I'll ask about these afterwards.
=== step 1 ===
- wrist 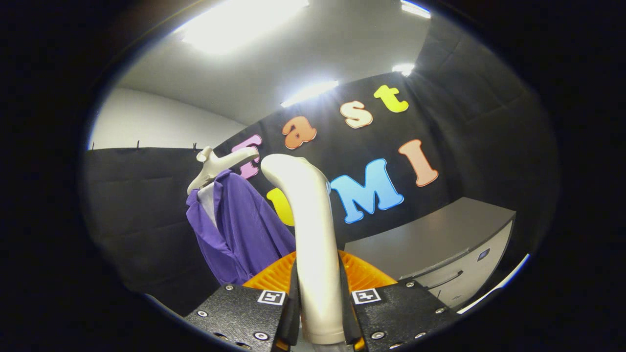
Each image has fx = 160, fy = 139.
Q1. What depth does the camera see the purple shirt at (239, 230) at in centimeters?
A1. about 37.3 centimeters

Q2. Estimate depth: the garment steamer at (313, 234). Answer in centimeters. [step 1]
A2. about 11.3 centimeters

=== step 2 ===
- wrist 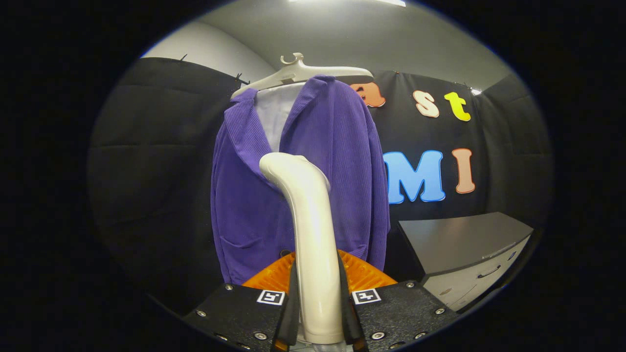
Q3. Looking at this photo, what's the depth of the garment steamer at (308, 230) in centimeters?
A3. about 11.3 centimeters

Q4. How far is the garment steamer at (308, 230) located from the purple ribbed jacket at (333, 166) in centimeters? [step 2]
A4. about 16.0 centimeters

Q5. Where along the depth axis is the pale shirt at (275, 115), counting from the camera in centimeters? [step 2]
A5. about 29.9 centimeters

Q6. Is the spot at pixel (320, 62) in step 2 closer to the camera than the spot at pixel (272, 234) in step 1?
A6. nope

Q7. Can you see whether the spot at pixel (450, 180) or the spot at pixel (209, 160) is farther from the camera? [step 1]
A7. the spot at pixel (450, 180)

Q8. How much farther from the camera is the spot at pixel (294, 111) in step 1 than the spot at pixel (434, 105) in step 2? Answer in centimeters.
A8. 36.3 centimeters

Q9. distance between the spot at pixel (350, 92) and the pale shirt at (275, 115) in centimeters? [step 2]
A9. about 16.2 centimeters

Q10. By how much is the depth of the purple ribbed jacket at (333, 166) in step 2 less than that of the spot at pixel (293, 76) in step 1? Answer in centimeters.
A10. 175.2 centimeters

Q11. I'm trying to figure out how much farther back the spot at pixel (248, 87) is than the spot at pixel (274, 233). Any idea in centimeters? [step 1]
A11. about 152.4 centimeters

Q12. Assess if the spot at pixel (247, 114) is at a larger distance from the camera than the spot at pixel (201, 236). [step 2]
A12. nope

